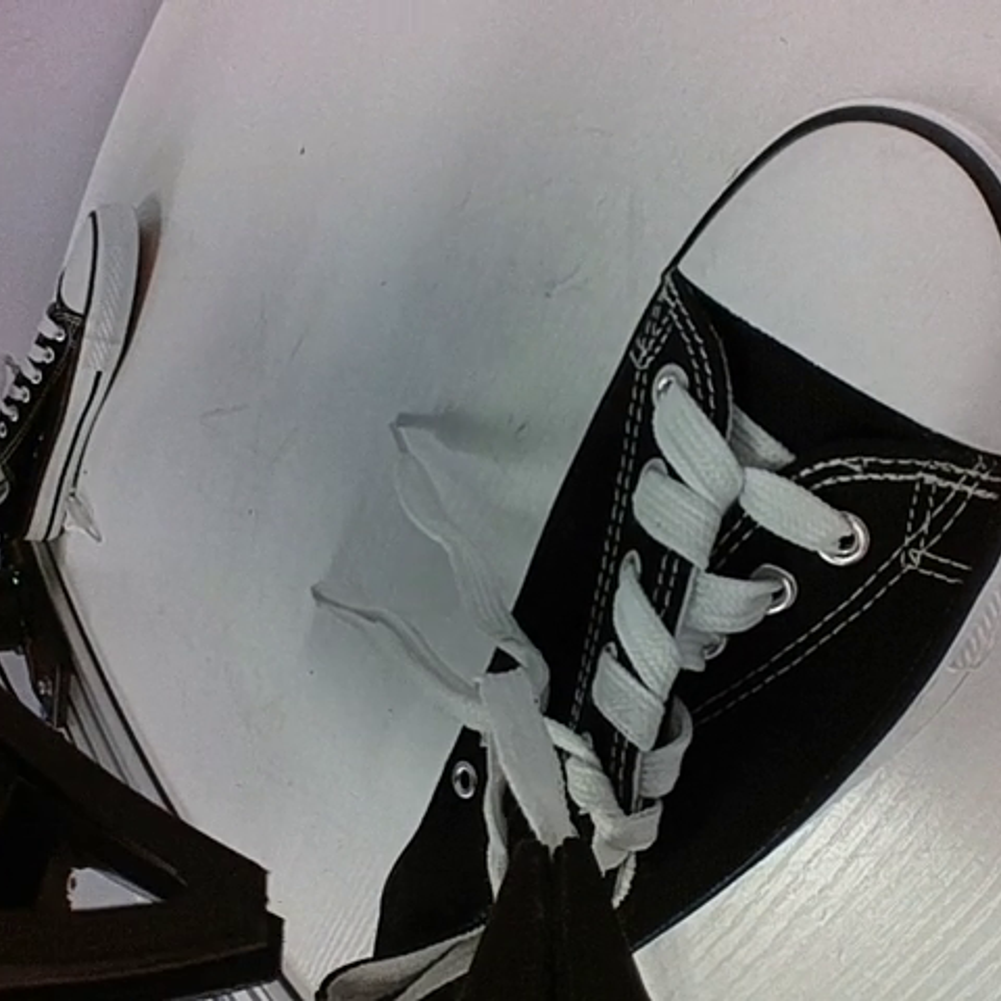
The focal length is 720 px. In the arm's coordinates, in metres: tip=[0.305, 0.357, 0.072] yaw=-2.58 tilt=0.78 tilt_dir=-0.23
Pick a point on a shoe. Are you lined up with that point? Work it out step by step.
Shoe: pixel (55, 395)
Spot straight below the gripper: (643, 815)
Error right in the image ≈ -0.397 m
Error up in the image ≈ 0.134 m
Image right, in the arm's axes = (cos(yaw), sin(yaw)) = (cos(-2.58), sin(-2.58)) = (-0.846, -0.533)
Image up, in the arm's axes = (-sin(yaw), cos(yaw)) = (0.533, -0.846)
Move = error right × image right + error up × image up = -0.397 × (-0.846, -0.533) + 0.134 × (0.533, -0.846) = (0.407, 0.098) m
Target = tip + move = (0.305, 0.357) + (0.407, 0.098) = (0.712, 0.455) m
Length of the move = √(0.407² + 0.098²) = 0.419 m
Lined up (within 0.02 m)? 0.419 ≥ 0.02, so no
